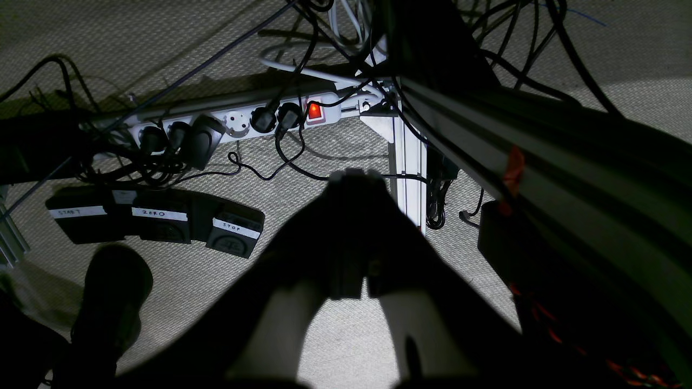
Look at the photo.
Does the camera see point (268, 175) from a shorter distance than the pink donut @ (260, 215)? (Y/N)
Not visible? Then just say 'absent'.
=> absent
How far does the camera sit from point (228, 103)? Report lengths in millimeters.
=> 420
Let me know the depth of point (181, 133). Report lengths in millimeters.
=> 416
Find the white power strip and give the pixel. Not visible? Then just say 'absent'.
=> (238, 121)
